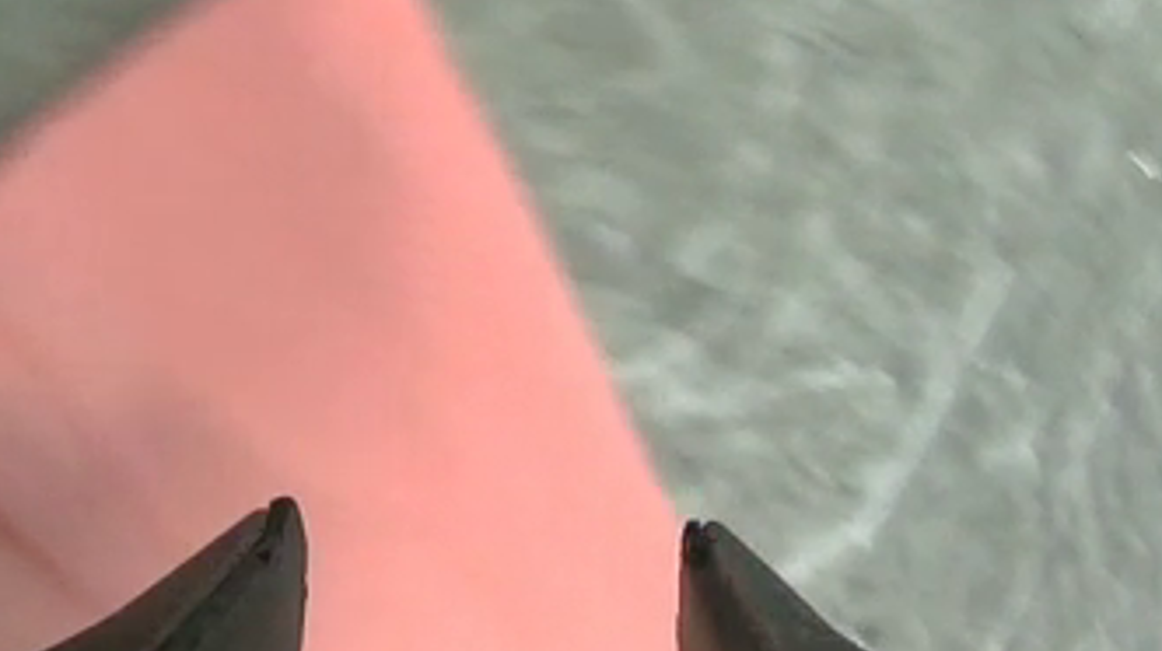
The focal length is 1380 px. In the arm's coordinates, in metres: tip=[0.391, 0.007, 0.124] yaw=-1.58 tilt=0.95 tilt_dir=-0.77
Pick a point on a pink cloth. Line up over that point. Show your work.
Pink cloth: pixel (257, 271)
Where the gripper would land: (59, 366)
Offset right in the image ≈ 0.038 m
Offset up in the image ≈ 0.011 m
Image right, in the arm's axes = (cos(yaw), sin(yaw)) = (cos(-1.58), sin(-1.58)) = (-0.009, -1.000)
Image up, in the arm's axes = (-sin(yaw), cos(yaw)) = (1.000, -0.009)
Move = offset right × image right + offset up × image up = 0.038 × (-0.009, -1.000) + 0.011 × (1.000, -0.009) = (0.011, -0.038) m
New position = tip + move = (0.391, 0.007) + (0.011, -0.038) = (0.402, -0.031) m
Distance to move = √(0.011² + (-0.038)²) = 0.040 m
Lined up already (within 0.02 m)? 0.040 ≥ 0.02, so no
